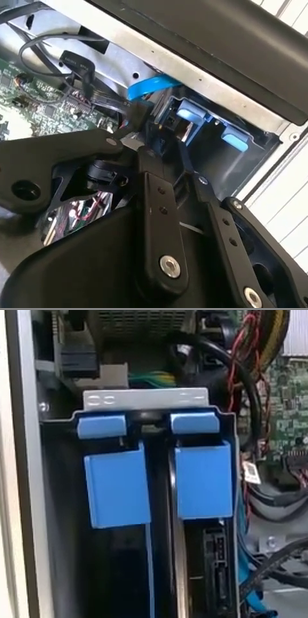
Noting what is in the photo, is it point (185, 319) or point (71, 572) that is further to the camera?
point (185, 319)

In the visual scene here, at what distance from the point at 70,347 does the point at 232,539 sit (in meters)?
0.096

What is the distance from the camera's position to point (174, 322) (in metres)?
0.254

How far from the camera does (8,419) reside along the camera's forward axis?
1.021ft

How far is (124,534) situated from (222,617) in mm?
144

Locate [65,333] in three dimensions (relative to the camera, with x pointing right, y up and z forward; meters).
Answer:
(-0.034, 0.051, 0.185)

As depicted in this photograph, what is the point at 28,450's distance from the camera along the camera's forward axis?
149mm

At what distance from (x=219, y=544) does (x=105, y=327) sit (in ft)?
0.488

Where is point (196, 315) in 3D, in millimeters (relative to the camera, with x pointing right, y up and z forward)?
(28, 96, 298)

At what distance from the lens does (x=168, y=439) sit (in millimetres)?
170

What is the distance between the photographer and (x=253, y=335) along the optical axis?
0.240m

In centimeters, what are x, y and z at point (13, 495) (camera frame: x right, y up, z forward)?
(-9.3, -2.2, 30.9)

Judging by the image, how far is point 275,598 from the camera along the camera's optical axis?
22.4 cm

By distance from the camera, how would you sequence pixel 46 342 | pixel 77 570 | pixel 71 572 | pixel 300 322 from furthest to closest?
pixel 300 322, pixel 77 570, pixel 71 572, pixel 46 342

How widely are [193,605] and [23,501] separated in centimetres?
7.3

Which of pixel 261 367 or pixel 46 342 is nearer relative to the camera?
pixel 46 342

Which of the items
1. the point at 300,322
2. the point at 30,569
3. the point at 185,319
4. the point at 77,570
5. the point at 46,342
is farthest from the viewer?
the point at 300,322

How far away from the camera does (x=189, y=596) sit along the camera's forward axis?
169mm

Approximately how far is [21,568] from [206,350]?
18.8cm

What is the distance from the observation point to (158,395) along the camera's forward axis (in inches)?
6.41

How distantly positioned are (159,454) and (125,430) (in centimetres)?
2.0

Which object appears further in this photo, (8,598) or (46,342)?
(8,598)

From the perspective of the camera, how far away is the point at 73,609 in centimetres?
21.4
